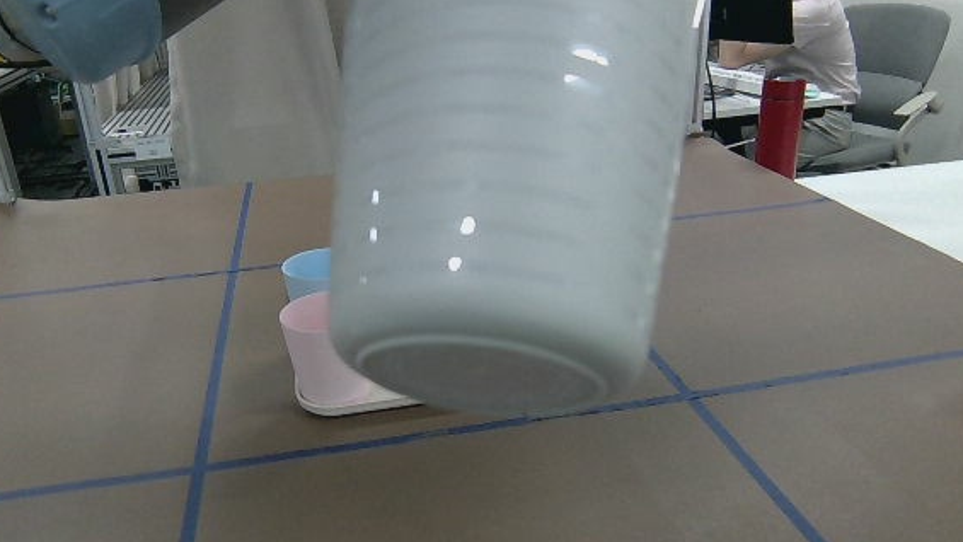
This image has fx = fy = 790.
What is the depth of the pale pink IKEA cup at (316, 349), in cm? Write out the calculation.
Real size ≈ 9.7 cm
Edges: (293, 300), (342, 403)
Size in pixels = √((342 − 293)² + (403 − 300)²) = 114 px
Distance = focal length × real size ÷ size in pixels = 790 × 9.7 ÷ 114 = 67.2 cm
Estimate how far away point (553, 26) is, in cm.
15.0
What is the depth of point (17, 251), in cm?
107.6
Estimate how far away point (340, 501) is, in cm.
55.7
